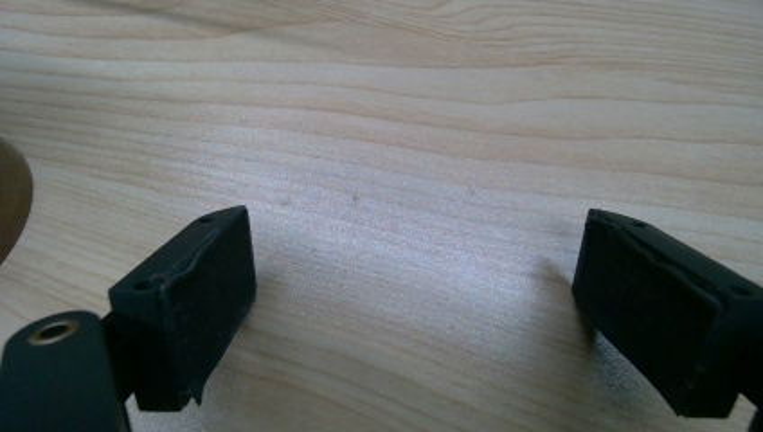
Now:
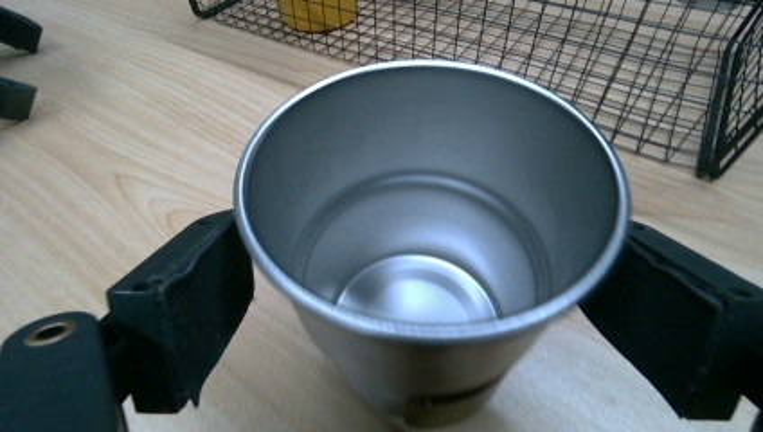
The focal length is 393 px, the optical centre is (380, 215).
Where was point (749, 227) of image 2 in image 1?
[359, 21]
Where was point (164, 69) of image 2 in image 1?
out of view
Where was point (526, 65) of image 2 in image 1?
out of view
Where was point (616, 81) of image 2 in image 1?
out of view
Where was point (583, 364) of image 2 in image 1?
[117, 216]
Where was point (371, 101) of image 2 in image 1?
out of view
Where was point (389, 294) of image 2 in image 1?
out of view
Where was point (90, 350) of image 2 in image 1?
on the gripper
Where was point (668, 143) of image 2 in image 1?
out of view
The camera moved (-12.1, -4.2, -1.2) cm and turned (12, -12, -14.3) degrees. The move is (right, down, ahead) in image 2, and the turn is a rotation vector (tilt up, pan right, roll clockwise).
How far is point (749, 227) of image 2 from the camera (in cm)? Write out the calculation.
Match in image 1: (359, 21)
Lens distortion: small
Corrected for the turn = (359, 21) rotated by (-12, 12, 14.3) degrees = (476, 122)
Shift in x = 476 − 749 = -273 px
Pixels from centre = 476 − 380 = 96 px
Depth = (focal length × move right − pixels from centre × move ahead) / shift = (393 × (-12.1) − 96 × (-1.2)) / (-273) = (-4755.3 − (-115.2)) / (-273) = -4640.1 / (-273) = 17.0 cm
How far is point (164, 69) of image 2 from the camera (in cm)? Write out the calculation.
Match in image 1: out of view, so can't triangulate
Depth ≈ 27.3 cm
